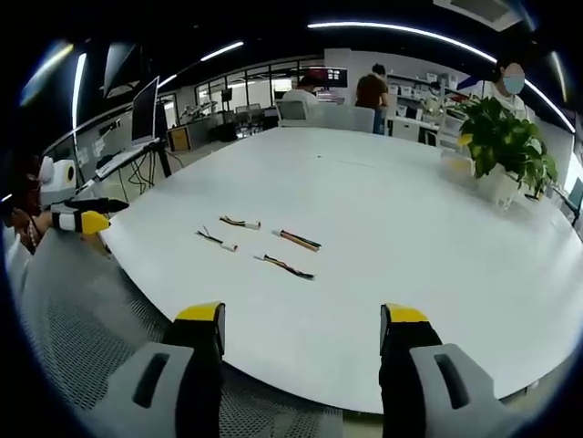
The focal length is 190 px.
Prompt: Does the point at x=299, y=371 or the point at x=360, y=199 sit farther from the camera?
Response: The point at x=360, y=199

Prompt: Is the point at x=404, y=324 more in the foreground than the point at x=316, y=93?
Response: Yes

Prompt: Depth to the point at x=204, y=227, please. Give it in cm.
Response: Around 33.1 cm

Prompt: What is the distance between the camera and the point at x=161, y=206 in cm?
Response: Around 41.1 cm

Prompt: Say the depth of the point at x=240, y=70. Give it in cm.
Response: Around 489.4 cm

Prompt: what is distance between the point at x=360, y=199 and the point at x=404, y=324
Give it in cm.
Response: Around 33.1 cm

